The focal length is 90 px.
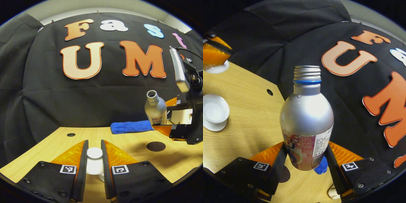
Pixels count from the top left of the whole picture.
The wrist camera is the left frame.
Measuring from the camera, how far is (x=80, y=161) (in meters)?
0.078

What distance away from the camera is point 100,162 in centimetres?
8.4

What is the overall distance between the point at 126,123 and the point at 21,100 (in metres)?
0.795

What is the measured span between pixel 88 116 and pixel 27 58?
2.470 ft

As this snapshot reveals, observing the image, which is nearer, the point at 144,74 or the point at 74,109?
the point at 144,74

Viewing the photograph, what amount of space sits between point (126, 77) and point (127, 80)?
24 mm

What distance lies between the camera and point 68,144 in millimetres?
400

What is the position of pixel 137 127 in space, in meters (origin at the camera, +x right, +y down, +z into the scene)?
(0.239, 0.184, 0.529)

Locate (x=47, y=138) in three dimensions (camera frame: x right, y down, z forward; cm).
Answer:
(-32.2, 25.7, 43.4)

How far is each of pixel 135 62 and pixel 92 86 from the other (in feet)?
1.132

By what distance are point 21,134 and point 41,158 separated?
0.374 meters

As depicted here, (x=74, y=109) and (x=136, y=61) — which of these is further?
(x=74, y=109)

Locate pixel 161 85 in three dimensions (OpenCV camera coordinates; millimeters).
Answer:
(454, -133, 554)

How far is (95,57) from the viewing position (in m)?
0.549

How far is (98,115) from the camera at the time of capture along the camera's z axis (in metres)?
0.635

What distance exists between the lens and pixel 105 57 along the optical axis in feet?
1.789

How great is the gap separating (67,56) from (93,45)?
210mm

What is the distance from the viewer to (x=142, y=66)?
0.523 m

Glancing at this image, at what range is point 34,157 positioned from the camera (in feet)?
0.700

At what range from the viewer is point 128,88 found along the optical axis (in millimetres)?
579
